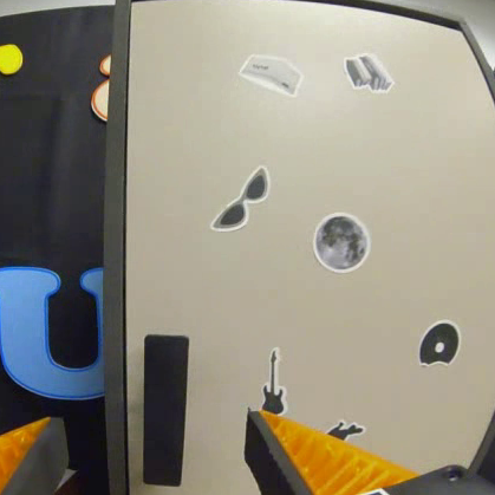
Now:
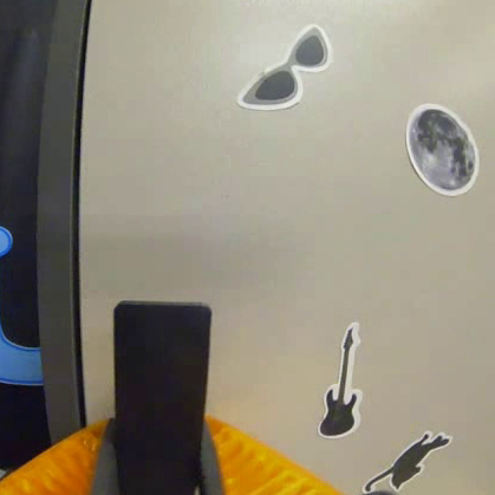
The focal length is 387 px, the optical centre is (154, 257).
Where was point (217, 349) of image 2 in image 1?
[192, 361]
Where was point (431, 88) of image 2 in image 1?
[340, 197]
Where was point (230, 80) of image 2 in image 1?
[206, 212]
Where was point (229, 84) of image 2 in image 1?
[206, 215]
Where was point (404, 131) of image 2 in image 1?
[312, 236]
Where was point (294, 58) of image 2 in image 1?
[246, 194]
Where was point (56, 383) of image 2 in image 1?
[112, 380]
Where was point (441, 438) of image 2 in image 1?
[355, 427]
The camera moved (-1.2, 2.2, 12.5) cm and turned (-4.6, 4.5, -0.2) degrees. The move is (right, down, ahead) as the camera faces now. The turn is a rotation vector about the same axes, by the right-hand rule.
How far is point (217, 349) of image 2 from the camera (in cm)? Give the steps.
In image 1: (192, 361)
Lens distortion: too large to triangulate
Estimated depth ≈ 13.7 cm
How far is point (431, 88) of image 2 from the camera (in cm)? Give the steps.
In image 1: (340, 197)
Lens distortion: too large to triangulate
Estimated depth ≈ 12.1 cm
